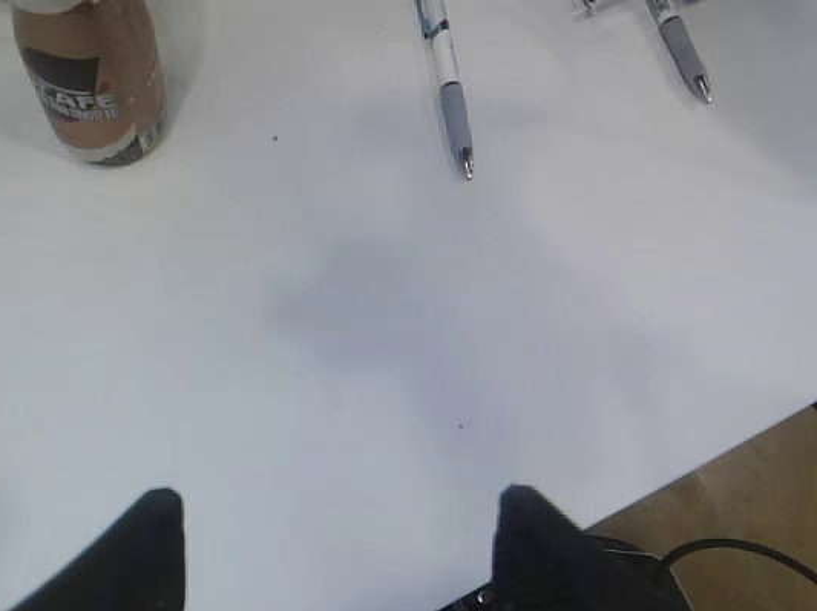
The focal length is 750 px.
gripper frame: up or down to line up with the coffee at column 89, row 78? up
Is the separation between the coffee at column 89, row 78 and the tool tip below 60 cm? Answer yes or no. yes
